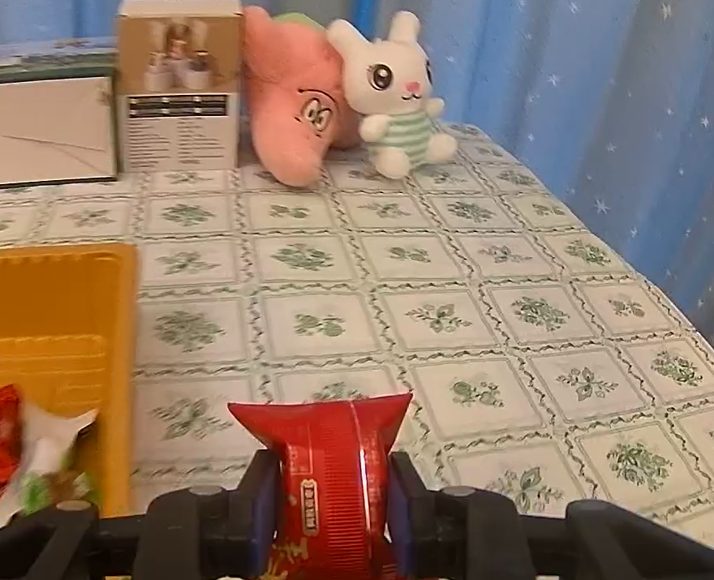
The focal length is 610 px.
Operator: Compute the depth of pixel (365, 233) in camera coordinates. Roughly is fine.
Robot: roughly 59 cm
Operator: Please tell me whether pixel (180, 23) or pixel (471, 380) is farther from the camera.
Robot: pixel (180, 23)
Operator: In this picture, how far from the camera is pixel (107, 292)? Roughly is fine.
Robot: roughly 41 cm
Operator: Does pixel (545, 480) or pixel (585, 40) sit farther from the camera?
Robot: pixel (585, 40)
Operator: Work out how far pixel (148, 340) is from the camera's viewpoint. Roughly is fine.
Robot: roughly 43 cm
